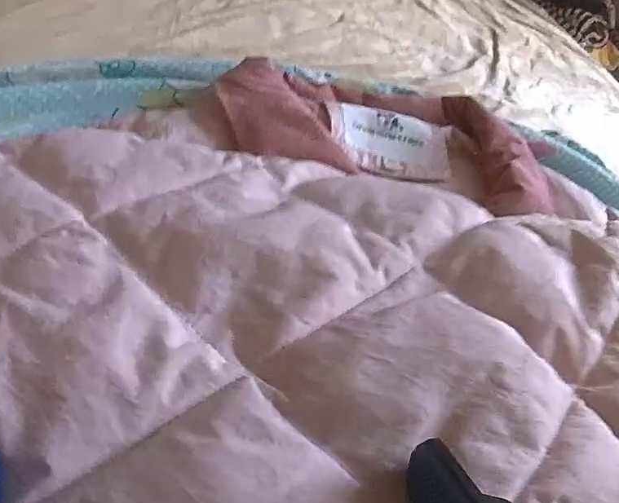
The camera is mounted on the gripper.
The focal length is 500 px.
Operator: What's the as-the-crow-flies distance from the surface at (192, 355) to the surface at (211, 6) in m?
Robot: 0.518 meters.
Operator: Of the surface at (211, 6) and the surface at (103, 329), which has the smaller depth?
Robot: The surface at (103, 329).
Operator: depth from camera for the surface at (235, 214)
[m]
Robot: 0.167 meters.
